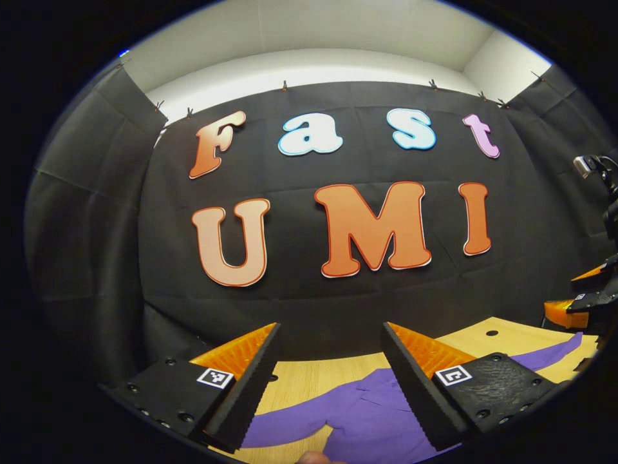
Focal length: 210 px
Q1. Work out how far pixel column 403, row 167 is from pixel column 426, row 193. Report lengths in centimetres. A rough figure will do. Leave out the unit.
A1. 14

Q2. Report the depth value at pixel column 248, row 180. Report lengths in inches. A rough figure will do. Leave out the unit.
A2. 29

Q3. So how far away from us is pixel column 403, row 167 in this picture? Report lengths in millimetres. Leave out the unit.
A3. 669

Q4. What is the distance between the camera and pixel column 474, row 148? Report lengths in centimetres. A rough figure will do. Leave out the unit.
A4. 65

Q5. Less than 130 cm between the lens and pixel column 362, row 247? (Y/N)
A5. Y.

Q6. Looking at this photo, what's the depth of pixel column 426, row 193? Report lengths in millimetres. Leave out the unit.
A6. 654

